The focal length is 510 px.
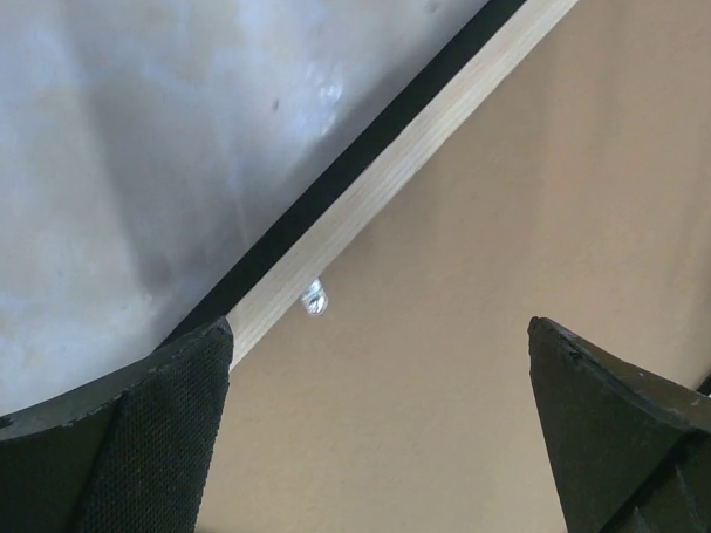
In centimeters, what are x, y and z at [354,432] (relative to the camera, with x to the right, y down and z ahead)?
(0.0, 7.4, 22.7)

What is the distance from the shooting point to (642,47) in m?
0.20

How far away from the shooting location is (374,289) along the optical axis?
0.661 ft

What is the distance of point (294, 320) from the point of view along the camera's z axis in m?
0.19

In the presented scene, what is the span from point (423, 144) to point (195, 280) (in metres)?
0.09

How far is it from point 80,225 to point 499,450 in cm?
24.1

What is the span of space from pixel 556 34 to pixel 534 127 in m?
0.03

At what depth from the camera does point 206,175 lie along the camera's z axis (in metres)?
0.16

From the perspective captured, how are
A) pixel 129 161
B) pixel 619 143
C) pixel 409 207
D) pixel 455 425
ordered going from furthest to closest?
pixel 455 425, pixel 619 143, pixel 409 207, pixel 129 161

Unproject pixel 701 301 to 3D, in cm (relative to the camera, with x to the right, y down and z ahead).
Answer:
(21.8, 2.2, 30.7)

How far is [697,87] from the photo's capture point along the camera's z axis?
0.744 ft

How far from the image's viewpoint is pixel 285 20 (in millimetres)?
151

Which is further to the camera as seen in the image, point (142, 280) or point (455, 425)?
point (455, 425)

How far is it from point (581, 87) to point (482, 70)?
57mm

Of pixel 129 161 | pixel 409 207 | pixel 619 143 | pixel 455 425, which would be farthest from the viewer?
pixel 455 425

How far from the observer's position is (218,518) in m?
0.21

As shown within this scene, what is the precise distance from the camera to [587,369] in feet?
0.34

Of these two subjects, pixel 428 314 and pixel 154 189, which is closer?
pixel 154 189

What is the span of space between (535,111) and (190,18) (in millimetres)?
128

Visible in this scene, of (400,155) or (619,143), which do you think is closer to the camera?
(400,155)

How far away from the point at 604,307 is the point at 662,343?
0.07 metres

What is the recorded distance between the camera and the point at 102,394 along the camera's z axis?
0.302 feet

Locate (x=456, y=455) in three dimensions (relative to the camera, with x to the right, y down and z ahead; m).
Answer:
(0.054, 0.101, 0.269)
